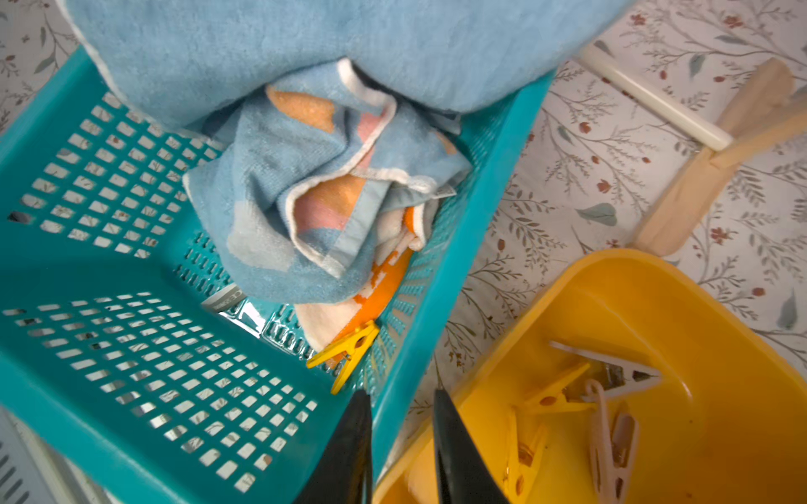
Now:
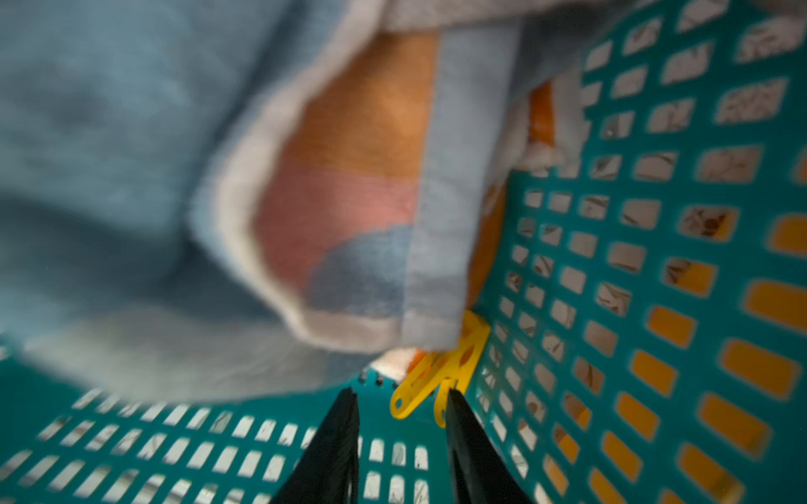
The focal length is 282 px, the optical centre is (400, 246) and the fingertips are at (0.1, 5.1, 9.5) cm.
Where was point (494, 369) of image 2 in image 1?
[376, 353]
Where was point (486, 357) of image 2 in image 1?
[373, 347]
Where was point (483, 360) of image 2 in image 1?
[371, 348]
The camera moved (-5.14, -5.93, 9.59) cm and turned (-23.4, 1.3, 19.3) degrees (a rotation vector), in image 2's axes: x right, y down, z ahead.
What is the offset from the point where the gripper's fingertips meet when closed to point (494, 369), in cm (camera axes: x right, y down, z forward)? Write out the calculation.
In image 1: (376, 353)
Lens distortion: small
With the camera's turn undone = (376, 353) rotated by (23.4, -1.3, -19.3) degrees = (387, 238)
Parallax in y = 238 - 369 = -131 px
Pixels from centre = 238 - 246 = -8 px
Depth = (focal length · move down - pixels from centre · move ahead) / parallax = (282 · (-5.93) - (-8) · 9.59) / (-131) = (-1672.26 - (-76.72)) / (-131) = -1595.54 / (-131) = 12.2 cm
Right of the camera ≈ 4.1 cm
Down from the camera ≈ 4.9 cm
From the fingertips = (right, down, depth) - fingertips = (4.1, 4.9, 12.2) - (0.1, 5.1, 9.5) = (4.0, -0.2, 2.7) cm
Would the fingertips close on that exact spot? no
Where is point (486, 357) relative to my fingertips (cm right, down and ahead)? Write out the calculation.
In image 1: (373, 347)
Lens distortion: small
With the camera's turn undone = (373, 347) rotated by (23.4, -1.3, -19.3) degrees = (383, 234)
Parallax in y = 234 - 357 = -123 px
Pixels from centre = 234 - 246 = -12 px
Depth = (focal length · move down - pixels from centre · move ahead) / parallax = (282 · (-5.93) - (-12) · 9.59) / (-123) = (-1672.26 - (-115.08)) / (-123) = -1557.18 / (-123) = 12.7 cm
Right of the camera ≈ 3.9 cm
Down from the camera ≈ 4.7 cm
From the fingertips = (right, down, depth) - fingertips = (3.9, 4.7, 12.7) - (0.1, 5.1, 9.5) = (3.8, -0.4, 3.2) cm
Would the fingertips close on that exact spot? no
